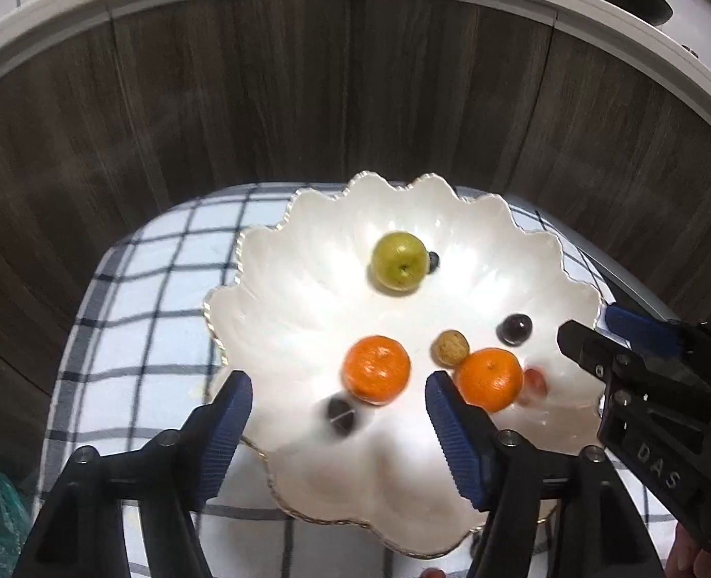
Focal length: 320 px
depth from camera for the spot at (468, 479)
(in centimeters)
roughly 6.9 centimeters
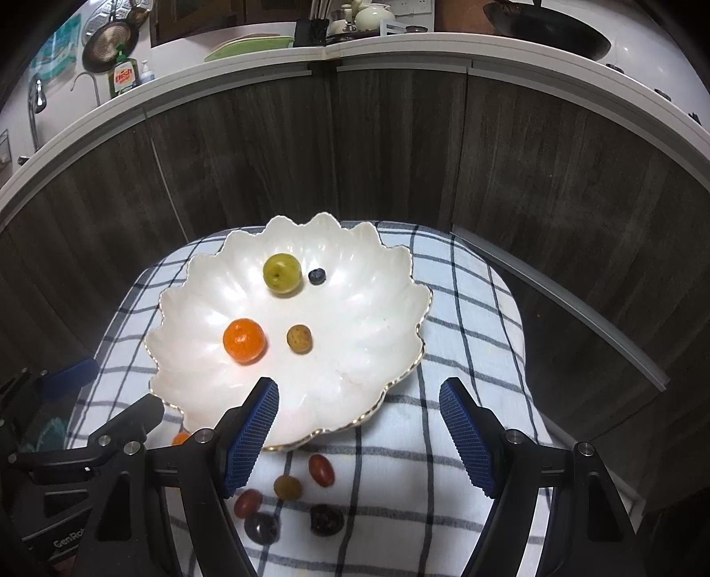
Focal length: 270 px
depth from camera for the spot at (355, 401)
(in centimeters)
roughly 21.5 centimeters
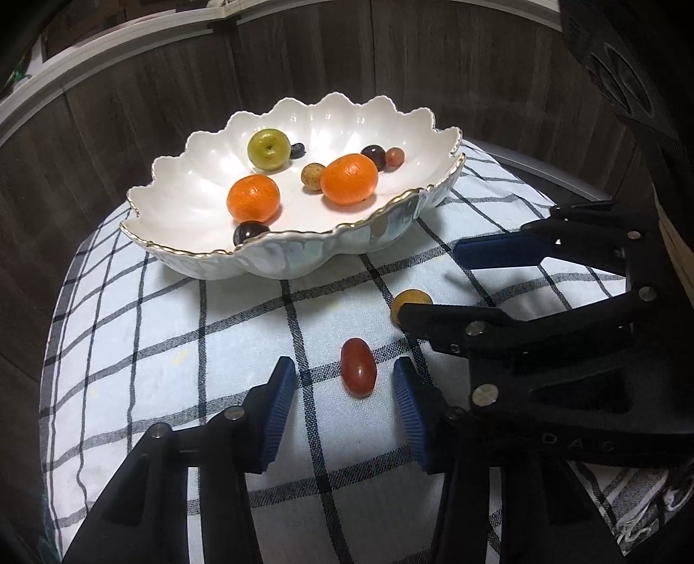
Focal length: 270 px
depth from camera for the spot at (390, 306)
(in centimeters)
roughly 15.9 centimeters
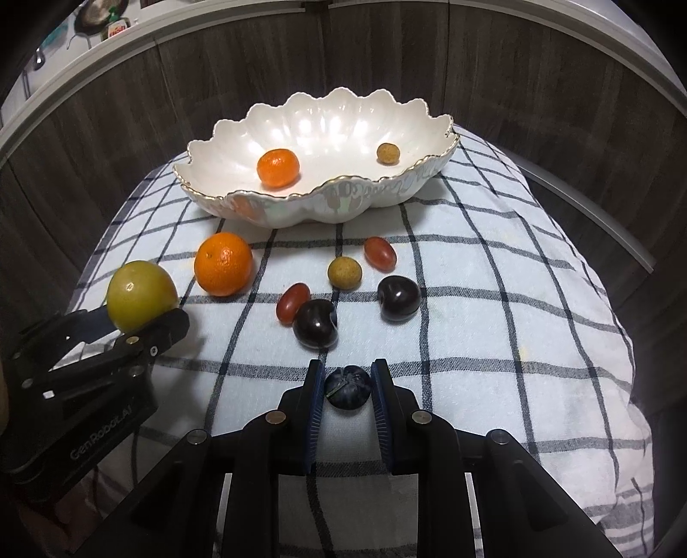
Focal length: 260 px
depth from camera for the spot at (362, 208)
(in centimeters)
roughly 18.0 centimeters
